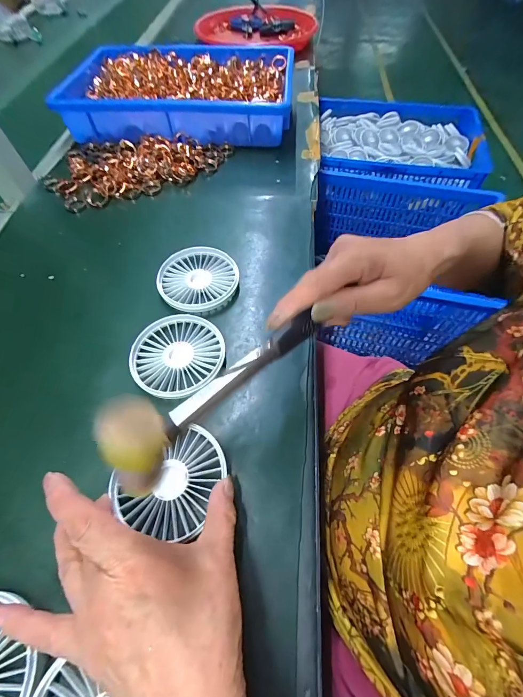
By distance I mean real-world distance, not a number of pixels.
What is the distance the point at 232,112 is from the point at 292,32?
1.609 feet

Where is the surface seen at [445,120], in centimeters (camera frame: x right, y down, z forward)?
(75.8, -94.1, 124.9)

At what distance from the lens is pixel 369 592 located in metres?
0.25

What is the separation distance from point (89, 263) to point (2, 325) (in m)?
0.11

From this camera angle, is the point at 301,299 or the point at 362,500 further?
the point at 362,500

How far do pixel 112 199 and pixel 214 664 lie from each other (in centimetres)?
48.0

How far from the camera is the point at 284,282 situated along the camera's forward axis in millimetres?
349

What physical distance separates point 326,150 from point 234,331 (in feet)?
3.64

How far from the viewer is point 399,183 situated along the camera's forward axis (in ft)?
3.38

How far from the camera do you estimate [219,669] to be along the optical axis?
0.466 ft

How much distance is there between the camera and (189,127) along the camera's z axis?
0.46 meters

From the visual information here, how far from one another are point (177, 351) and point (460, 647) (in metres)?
0.27

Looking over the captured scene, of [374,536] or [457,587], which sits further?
[374,536]

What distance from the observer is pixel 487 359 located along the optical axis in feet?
0.71

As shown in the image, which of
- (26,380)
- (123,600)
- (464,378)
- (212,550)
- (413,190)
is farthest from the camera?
(413,190)

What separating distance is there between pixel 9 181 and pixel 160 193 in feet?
0.61

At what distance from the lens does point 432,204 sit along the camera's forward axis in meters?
1.02

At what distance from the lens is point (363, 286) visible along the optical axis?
0.22 metres

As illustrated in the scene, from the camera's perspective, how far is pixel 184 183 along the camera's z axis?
43.5 cm

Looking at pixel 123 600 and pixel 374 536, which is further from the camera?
pixel 374 536

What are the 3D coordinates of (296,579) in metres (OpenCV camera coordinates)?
(0.025, 0.162, 0.213)

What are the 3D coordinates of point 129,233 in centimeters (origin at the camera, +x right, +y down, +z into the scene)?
(-17.0, -14.8, 39.1)

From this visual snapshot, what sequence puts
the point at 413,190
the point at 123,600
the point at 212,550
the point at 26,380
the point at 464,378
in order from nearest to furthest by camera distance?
the point at 123,600, the point at 212,550, the point at 464,378, the point at 26,380, the point at 413,190
